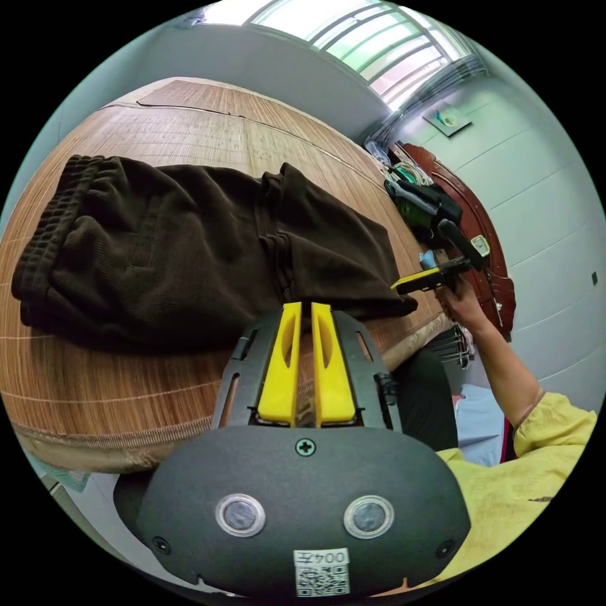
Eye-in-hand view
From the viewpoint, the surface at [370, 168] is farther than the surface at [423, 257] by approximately 248 mm.
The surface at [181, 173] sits 174 mm from the camera.
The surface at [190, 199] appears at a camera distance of 183 mm.
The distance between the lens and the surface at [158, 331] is 120 mm.
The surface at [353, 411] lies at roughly 62 mm from the camera.
